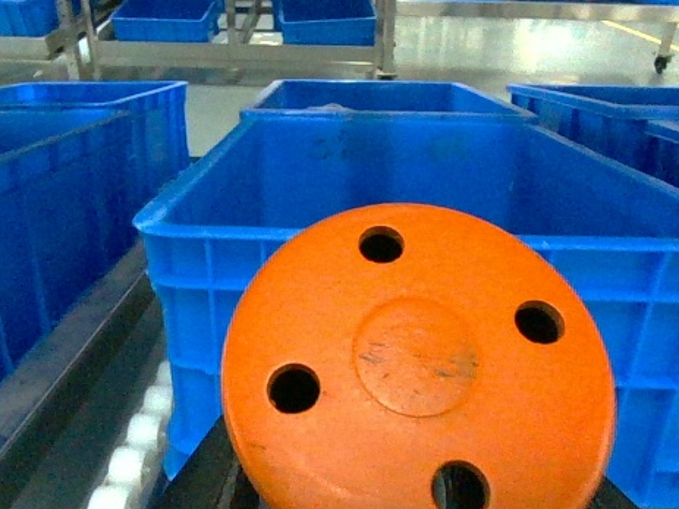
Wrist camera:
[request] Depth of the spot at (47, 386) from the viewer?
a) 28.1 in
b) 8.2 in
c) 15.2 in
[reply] c)
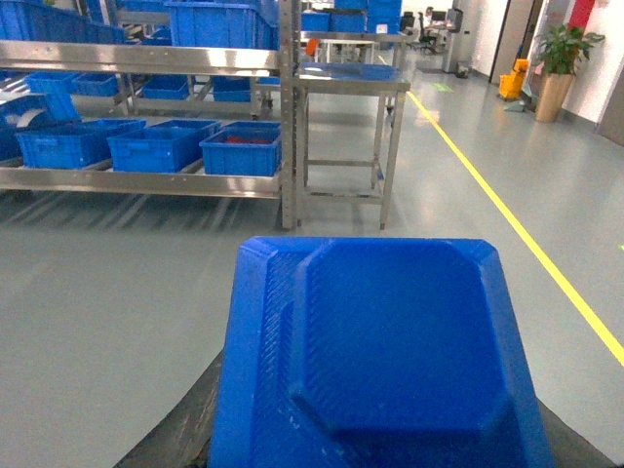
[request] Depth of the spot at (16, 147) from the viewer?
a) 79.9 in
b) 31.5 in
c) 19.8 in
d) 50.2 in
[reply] a)
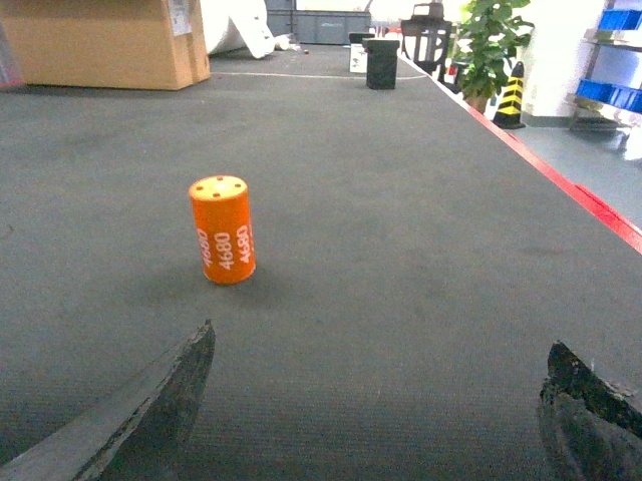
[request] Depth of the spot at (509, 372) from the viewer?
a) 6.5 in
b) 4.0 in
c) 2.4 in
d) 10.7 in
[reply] d)
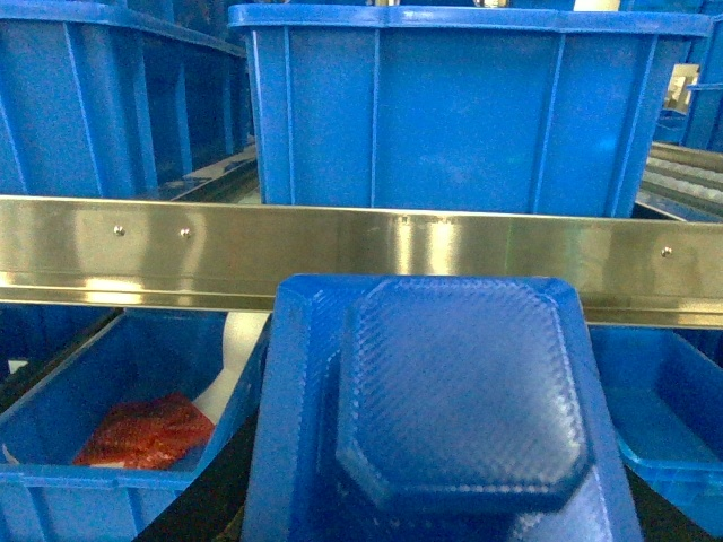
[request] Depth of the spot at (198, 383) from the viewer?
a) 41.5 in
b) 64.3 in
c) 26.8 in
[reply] a)
